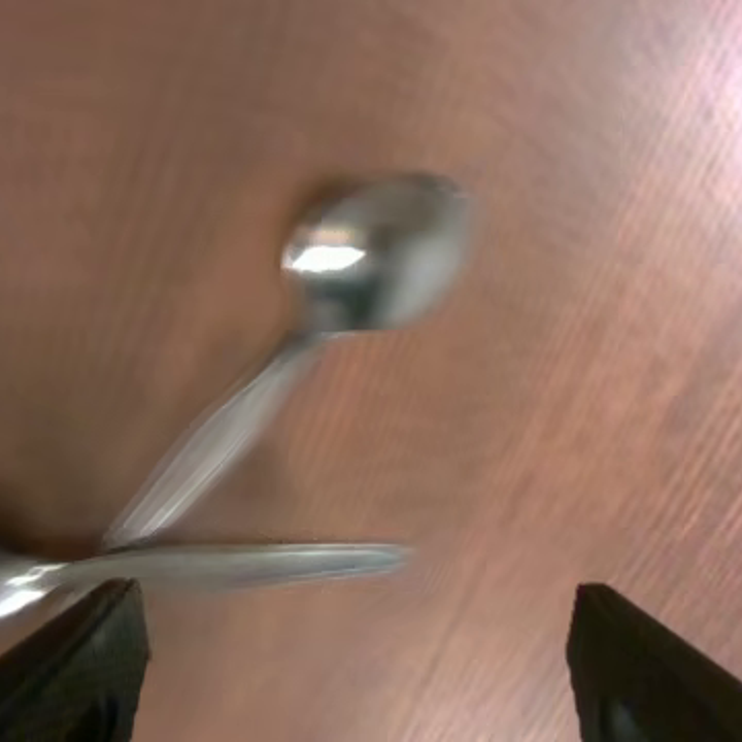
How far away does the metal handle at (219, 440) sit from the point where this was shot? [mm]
Approximately 154 millimeters.
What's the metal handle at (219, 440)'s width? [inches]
Approximately 0.5 inches.
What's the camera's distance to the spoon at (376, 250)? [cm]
Approximately 13.9 centimeters.
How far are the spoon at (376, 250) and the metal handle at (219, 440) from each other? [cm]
Approximately 5.6 centimeters.
